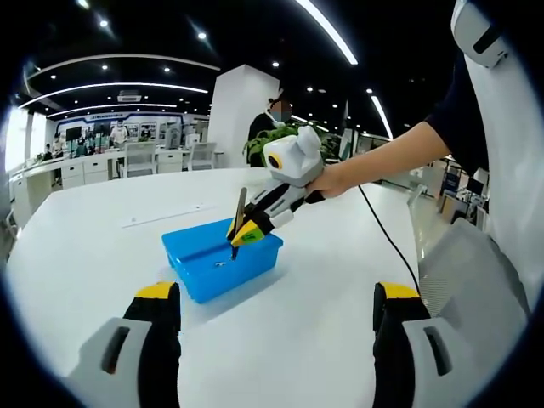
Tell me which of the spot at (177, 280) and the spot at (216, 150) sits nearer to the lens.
The spot at (177, 280).
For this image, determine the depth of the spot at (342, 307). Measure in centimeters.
21.9 cm.
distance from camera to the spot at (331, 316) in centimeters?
20.1 cm.
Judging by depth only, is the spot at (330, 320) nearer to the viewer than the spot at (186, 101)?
Yep.
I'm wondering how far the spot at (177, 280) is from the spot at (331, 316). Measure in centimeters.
22.7 cm.
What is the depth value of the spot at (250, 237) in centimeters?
25.1 cm.
